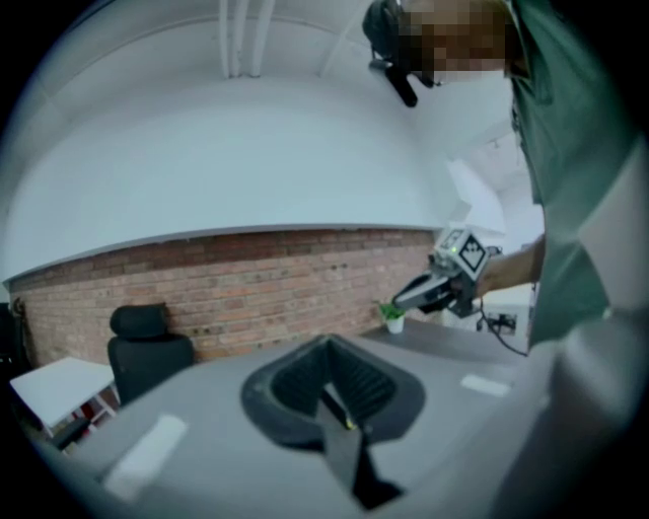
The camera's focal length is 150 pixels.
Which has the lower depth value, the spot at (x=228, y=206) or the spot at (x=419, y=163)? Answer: That would be the spot at (x=228, y=206).
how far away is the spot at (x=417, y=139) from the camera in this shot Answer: About 49.9 in.
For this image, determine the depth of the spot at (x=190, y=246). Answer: I'd say 23.7 in.
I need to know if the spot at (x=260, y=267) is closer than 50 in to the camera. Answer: Yes
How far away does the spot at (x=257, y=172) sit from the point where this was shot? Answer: About 25.0 in from the camera.
